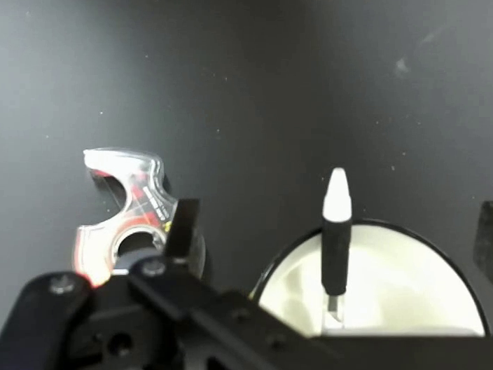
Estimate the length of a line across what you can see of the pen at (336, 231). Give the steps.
Real span ≈ 5.5 cm
Endpoints: (331, 311), (340, 168)
Span in the image = √((340 - 331)² + (311 - 168)²) = 143 px
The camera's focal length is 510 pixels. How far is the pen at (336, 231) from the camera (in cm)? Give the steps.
Depth = focal length · real span / span in the image = 510 · 5.5 / 143 = 19.6 cm
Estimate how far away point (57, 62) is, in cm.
30.6
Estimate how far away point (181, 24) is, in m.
0.329
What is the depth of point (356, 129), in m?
0.321
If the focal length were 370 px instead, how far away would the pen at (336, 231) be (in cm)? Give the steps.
Depth = focal length · real span / span in the image = 370 · 5.5 / 143 = 14.2 cm
